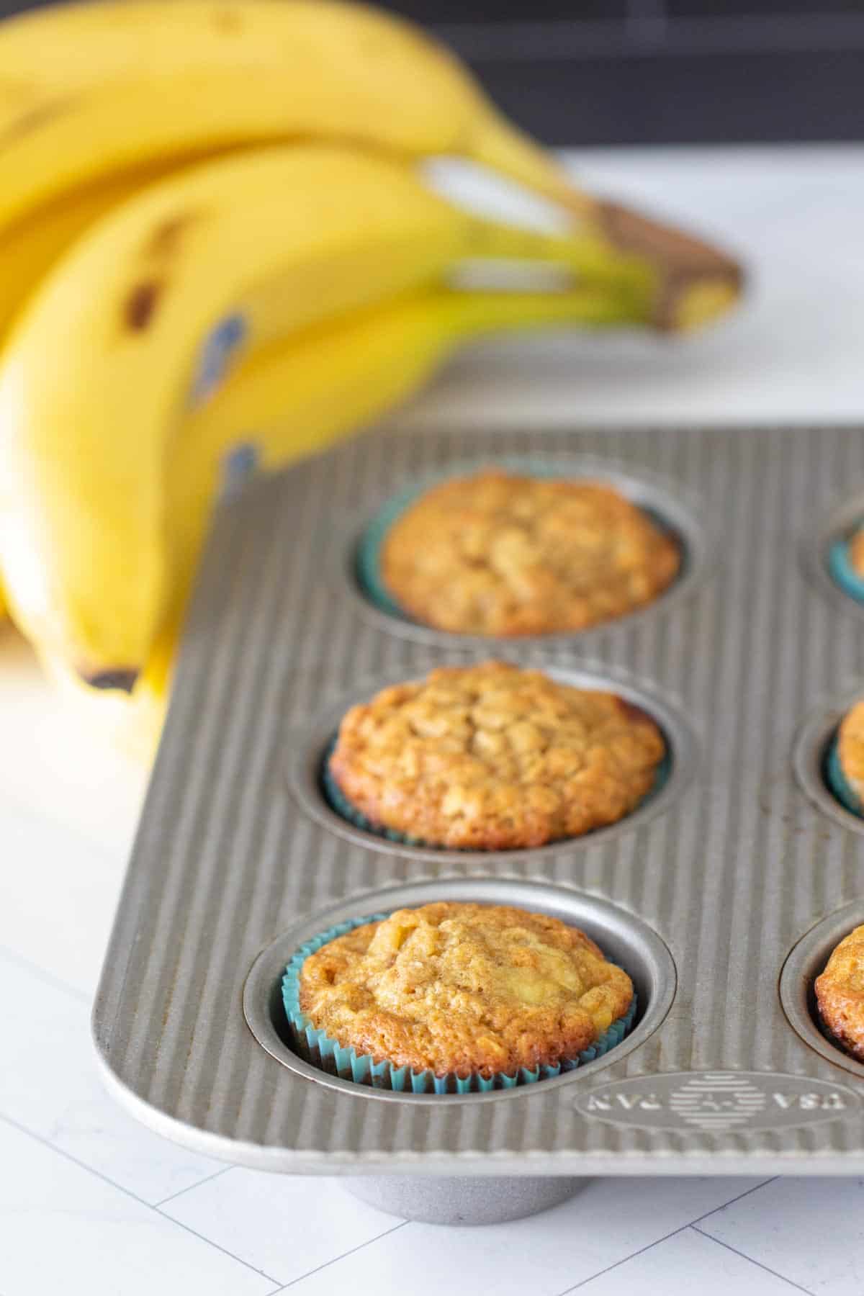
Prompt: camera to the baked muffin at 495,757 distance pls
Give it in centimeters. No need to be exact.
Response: Around 57 centimetres.

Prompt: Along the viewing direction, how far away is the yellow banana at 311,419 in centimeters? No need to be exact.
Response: Around 75 centimetres.

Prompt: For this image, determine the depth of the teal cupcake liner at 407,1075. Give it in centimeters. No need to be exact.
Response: Around 50 centimetres.

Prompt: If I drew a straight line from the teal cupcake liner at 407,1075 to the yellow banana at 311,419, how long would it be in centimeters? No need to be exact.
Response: Around 28 centimetres.

